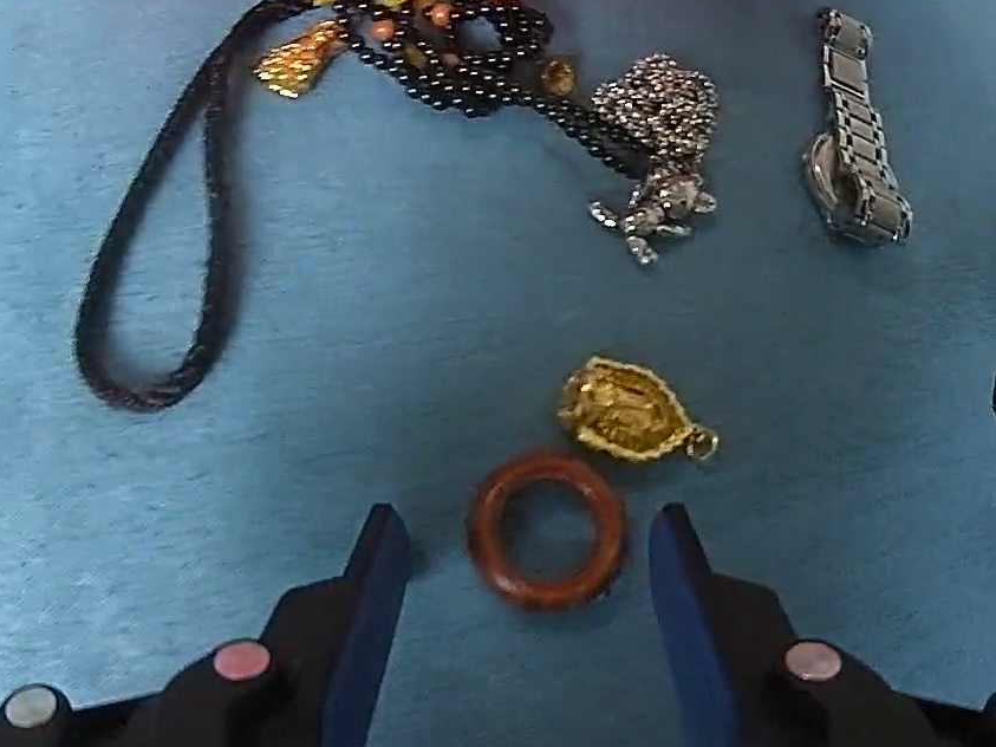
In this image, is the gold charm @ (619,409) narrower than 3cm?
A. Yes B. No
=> A. Yes
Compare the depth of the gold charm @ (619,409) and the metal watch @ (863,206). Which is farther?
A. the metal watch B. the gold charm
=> A. the metal watch
